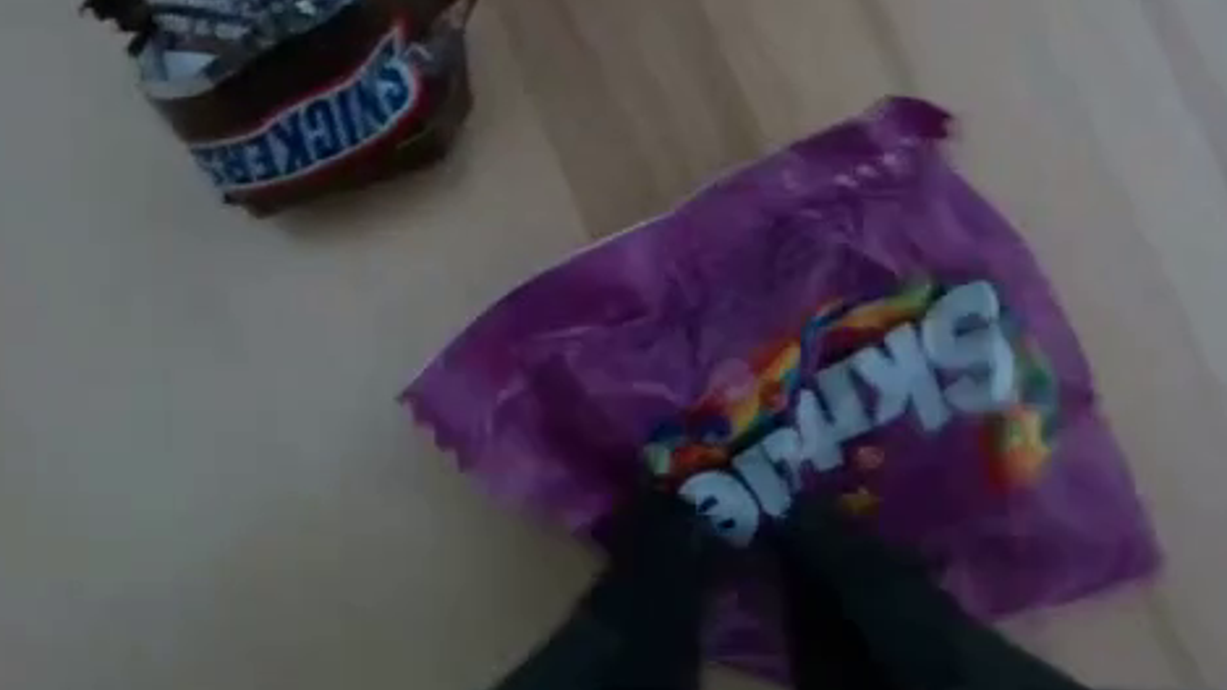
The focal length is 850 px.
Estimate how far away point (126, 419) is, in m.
0.108
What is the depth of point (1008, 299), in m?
0.102
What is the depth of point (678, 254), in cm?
10.1
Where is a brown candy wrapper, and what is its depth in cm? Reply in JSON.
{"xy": [299, 35], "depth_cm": 8.7}
